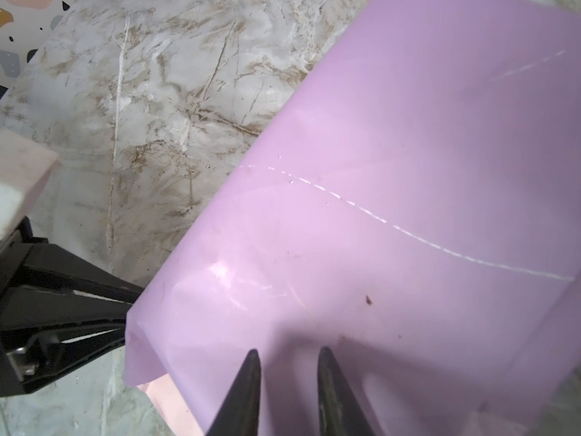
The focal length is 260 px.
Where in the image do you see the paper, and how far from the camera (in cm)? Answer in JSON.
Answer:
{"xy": [404, 187], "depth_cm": 9.5}

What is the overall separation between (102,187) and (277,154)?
9.80 inches

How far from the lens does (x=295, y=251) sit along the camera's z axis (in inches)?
4.14

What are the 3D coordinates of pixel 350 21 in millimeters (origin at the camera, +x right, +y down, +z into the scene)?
(52, -162, 225)

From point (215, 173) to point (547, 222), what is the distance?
212 millimetres

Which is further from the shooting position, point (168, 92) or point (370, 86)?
point (168, 92)

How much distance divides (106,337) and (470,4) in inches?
9.71

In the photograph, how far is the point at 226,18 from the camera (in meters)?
0.277

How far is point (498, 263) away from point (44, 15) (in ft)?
2.243

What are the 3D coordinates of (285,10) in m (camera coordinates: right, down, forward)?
(-0.005, -0.192, 0.252)

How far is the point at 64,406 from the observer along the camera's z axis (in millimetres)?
218

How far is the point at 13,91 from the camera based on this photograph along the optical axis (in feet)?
1.281

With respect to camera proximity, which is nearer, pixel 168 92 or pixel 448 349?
pixel 448 349

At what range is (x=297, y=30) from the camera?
241 mm

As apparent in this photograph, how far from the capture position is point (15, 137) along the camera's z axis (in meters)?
0.103

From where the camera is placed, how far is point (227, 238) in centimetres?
11.6

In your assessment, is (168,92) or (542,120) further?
(168,92)

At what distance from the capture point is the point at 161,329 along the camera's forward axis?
0.117 meters
